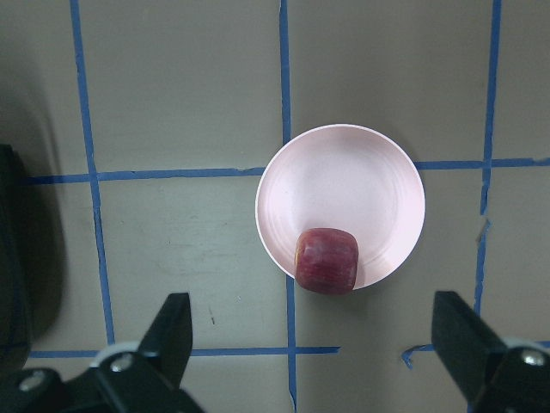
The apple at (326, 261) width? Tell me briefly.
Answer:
Around 6.7 centimeters across.
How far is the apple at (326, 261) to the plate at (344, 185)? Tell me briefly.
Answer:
Best guess: 10.1 centimeters.
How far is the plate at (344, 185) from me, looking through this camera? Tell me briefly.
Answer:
48.1 centimeters or so.
